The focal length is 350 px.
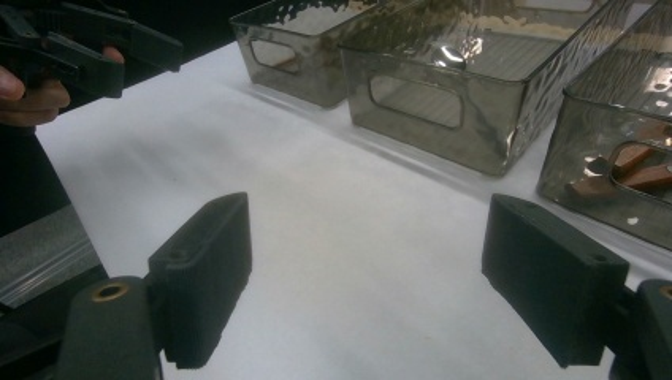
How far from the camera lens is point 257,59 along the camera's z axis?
0.402m

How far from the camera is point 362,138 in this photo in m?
0.315

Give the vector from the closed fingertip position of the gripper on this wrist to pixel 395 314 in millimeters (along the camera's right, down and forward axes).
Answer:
(24, 62, 78)

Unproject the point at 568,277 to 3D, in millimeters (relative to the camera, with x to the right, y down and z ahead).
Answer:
(47, 18, 69)

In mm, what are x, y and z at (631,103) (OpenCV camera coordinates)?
(251, -73, 289)

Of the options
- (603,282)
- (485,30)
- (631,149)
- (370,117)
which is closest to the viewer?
(603,282)

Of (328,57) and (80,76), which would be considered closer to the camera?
(80,76)

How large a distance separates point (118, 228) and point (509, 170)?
12.18 inches

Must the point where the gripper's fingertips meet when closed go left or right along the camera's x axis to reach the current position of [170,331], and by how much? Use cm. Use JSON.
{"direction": "left", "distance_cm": 4.0}

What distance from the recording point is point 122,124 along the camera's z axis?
1.350ft

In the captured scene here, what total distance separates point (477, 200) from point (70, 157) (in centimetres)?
41.6

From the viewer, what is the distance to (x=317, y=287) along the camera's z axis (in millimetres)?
210

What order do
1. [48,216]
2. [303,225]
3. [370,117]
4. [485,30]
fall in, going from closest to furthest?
[303,225], [370,117], [485,30], [48,216]

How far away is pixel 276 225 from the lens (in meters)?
0.253

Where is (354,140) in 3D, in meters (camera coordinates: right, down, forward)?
(0.017, -0.046, 0.315)

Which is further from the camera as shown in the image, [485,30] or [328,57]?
[485,30]

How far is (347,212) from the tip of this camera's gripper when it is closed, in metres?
0.139

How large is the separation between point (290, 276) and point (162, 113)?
308 mm

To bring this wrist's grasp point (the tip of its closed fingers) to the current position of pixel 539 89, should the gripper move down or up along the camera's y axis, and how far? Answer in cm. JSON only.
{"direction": "up", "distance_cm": 7.2}

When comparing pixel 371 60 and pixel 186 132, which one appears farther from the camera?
pixel 186 132

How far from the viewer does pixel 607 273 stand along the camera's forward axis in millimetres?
64

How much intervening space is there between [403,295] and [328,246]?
0.196 ft

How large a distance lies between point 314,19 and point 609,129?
1.335ft

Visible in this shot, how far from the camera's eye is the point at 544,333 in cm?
7.7

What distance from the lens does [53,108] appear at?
266 mm

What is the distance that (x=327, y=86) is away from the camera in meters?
0.344
